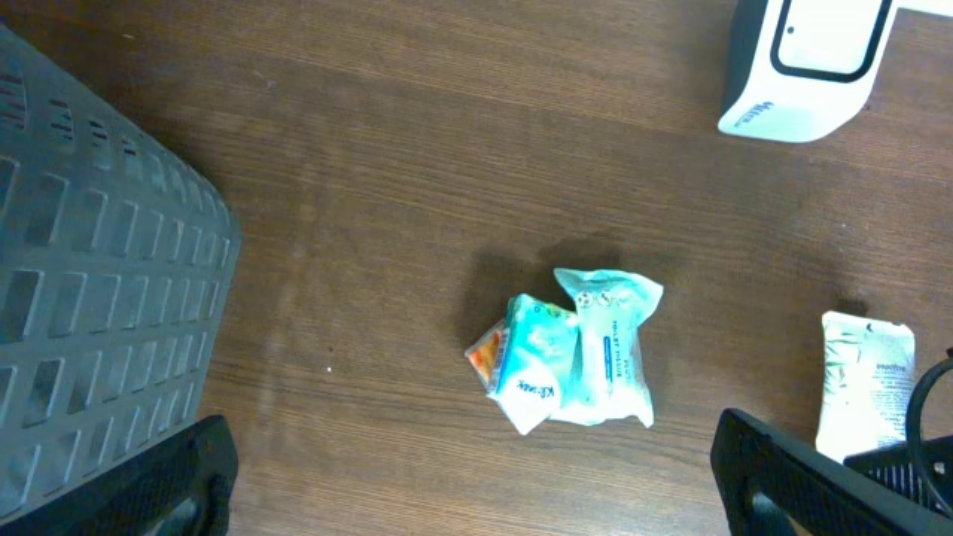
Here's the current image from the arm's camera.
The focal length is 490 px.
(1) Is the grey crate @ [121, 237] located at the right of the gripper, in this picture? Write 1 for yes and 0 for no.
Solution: 0
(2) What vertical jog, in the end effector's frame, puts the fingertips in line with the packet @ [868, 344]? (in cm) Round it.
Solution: Down by 13 cm.
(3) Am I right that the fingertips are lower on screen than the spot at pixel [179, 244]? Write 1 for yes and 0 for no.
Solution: 1.
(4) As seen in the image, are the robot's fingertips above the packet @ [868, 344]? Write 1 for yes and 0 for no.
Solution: 0.
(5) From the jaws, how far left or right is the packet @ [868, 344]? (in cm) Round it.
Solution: Right by 28 cm.
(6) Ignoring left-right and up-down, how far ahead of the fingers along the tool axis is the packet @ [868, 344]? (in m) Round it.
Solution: 0.22 m.
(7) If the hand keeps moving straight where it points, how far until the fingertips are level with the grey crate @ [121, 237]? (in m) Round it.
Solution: 0.14 m.
